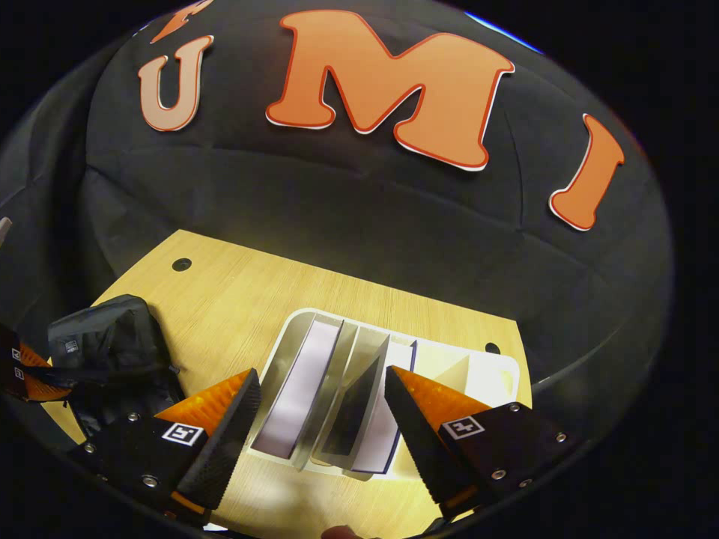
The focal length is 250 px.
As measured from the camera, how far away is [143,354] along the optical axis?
0.239m

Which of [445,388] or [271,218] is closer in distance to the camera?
[445,388]

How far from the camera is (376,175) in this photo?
0.366 metres

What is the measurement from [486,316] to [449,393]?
0.581m

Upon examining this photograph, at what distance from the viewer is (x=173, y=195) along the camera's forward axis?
0.481 m

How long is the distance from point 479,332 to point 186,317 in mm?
681

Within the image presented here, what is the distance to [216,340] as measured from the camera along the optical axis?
0.367 meters

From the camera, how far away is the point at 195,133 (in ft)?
1.085

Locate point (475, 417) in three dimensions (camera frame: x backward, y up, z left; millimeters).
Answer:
(-74, -68, -54)

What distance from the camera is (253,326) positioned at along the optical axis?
16.38 inches

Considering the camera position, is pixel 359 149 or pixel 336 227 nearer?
pixel 359 149

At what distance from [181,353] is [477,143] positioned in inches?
24.79

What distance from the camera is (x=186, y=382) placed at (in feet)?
0.925

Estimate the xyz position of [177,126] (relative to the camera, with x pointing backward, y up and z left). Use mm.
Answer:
(-313, 366, 368)

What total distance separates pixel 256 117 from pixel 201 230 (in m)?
0.437

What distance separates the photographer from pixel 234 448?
0.218 feet

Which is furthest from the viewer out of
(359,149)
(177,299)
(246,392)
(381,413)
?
(177,299)

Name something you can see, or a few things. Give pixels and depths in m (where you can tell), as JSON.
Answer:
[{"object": "bookshelf", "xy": [477, 374], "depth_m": 0.254}, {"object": "schoolbag", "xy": [110, 344]}]
